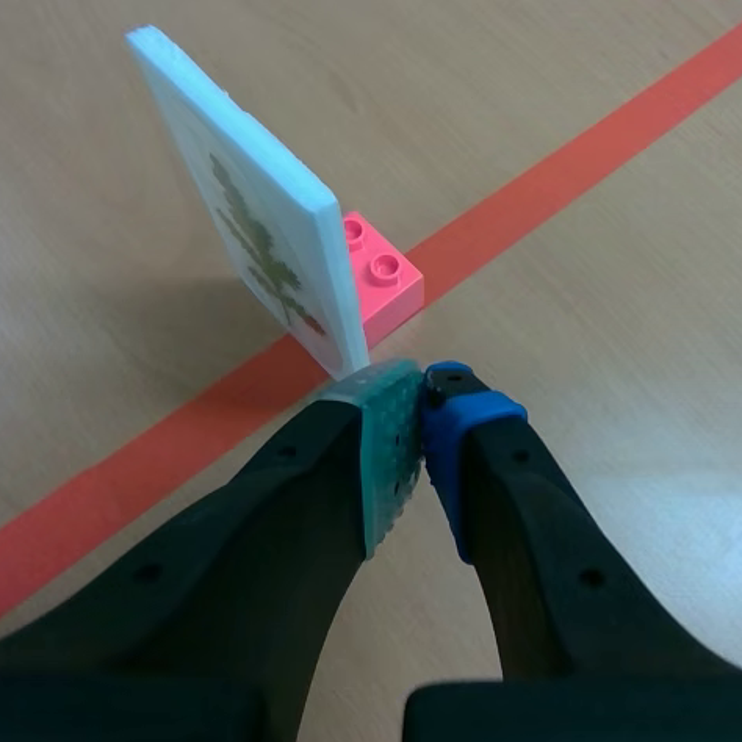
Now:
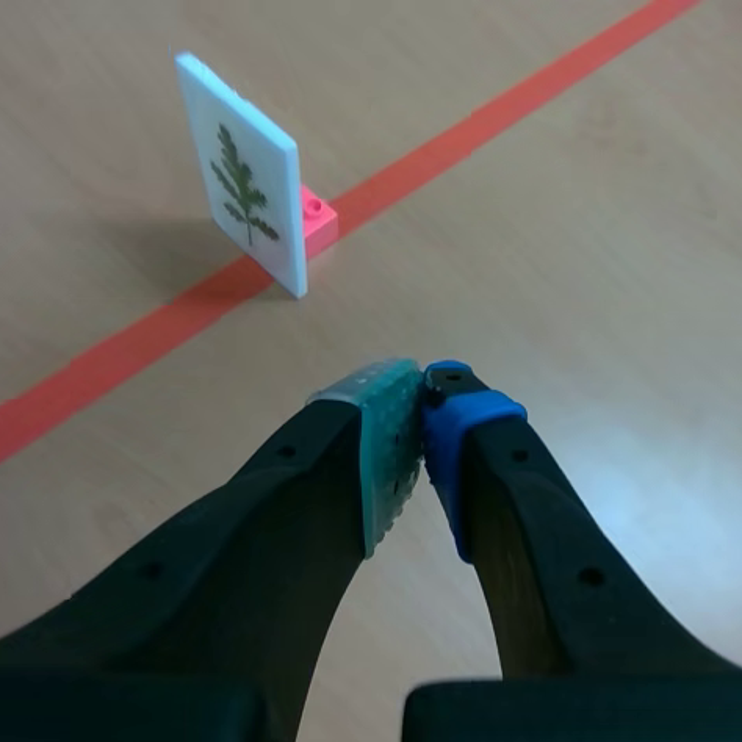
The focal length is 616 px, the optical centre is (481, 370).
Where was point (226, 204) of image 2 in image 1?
[250, 268]
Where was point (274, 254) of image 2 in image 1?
[322, 347]
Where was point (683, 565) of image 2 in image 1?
out of view
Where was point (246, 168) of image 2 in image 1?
[262, 228]
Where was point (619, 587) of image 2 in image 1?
on the gripper
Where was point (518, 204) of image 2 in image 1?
[694, 244]
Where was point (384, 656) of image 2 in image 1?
out of view
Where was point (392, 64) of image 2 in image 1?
[505, 39]
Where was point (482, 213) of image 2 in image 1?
[640, 260]
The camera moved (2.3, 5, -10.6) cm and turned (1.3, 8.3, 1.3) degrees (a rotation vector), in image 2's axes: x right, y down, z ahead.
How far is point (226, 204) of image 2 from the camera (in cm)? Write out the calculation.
Match in image 1: (250, 268)
Lens distortion: small
Without the rotation = (250, 268) rotated by (-1.3, -8.3, -1.3) degrees = (140, 282)
Disparity in x = 140 - 226 = -86 px
Pixels from centre = 140 - 481 = -341 px
Depth = (focal length · move right - pixels from centre · move ahead) / disparity = (616 · 2.3 - (-341) · (-10.6)) / (-86) = (1416.8 - 3614.6) / (-86) = -2197.8 / (-86) = 25.6 cm
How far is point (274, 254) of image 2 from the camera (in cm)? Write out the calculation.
Match in image 1: (322, 347)
Lens distortion: small
Without the rotation = (322, 347) rotated by (-1.3, -8.3, -1.3) degrees = (222, 365)
Disparity in y = 365 - 254 = 111 px
Pixels from centre = 365 - 370 = -5 px
Depth = (focal length · move down - pixels from centre · move ahead) / disparity = (616 · 5 - (-5) · (-10.6)) / 111 = (3080 - 53) / 111 = 3027 / 111 = 27.3 cm
